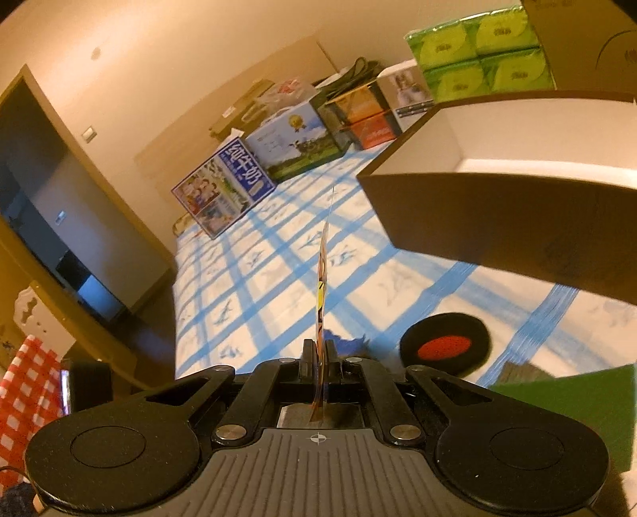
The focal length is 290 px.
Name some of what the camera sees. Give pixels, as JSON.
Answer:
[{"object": "green sponge", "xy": [577, 406]}, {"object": "flat red-orange packet", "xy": [321, 278]}]

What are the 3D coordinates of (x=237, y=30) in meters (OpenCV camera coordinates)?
(-0.489, -1.478, 1.296)

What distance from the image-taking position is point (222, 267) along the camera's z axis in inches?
27.81

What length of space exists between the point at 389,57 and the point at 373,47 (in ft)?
0.38

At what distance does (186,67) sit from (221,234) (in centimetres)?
121.9

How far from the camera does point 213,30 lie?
49.12 inches

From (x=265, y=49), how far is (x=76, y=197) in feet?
7.56

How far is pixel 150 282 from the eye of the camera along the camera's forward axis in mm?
2745

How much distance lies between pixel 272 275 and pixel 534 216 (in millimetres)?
436

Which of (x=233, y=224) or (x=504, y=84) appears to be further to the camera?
(x=233, y=224)

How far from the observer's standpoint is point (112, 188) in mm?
1417

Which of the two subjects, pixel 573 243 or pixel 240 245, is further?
pixel 240 245

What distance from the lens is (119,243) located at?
2481 millimetres

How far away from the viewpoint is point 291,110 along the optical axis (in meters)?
0.79

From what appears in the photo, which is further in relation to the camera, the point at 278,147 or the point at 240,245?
the point at 278,147

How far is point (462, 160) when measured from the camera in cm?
46.8

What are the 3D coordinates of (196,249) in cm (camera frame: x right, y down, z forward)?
(-42.4, -9.0, 98.0)

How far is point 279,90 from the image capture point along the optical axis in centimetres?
124.1
